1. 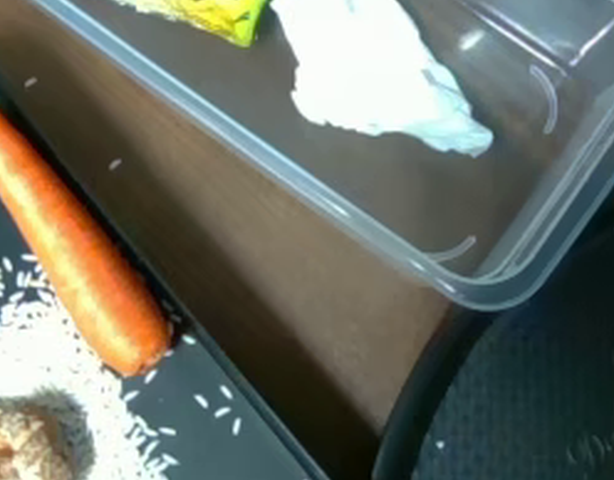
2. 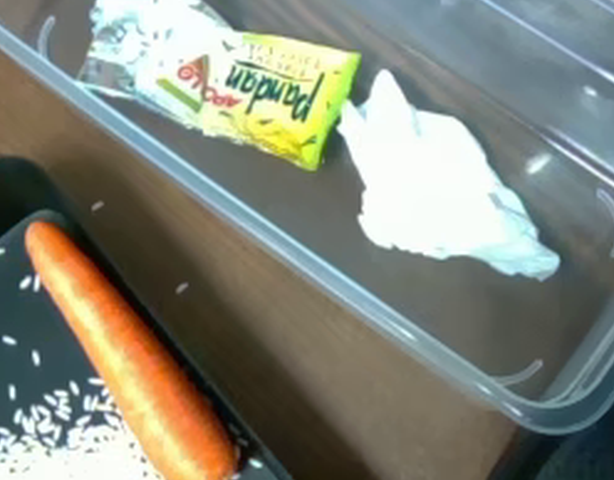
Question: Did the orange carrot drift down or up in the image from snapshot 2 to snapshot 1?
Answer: up

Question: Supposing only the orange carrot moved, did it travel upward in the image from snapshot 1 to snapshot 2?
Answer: no

